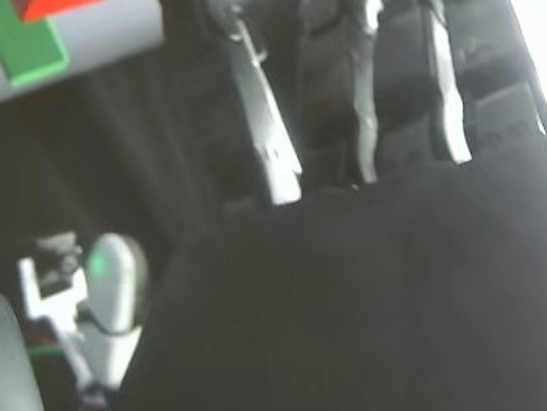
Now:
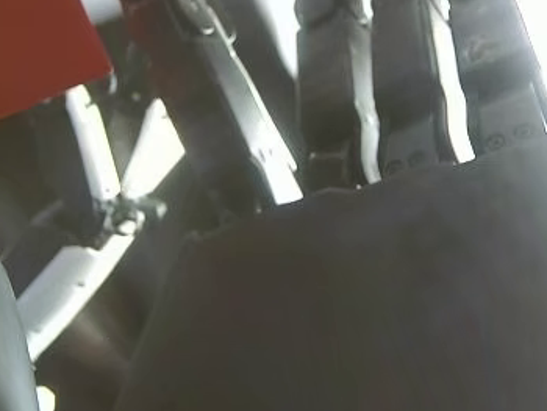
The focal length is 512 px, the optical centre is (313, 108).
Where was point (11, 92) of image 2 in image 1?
out of view
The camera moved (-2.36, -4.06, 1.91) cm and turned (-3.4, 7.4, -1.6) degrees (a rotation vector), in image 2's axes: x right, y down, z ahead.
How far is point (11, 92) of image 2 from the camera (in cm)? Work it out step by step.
In image 1: out of view, so can't triangulate
Estimated depth ≈ 10.3 cm
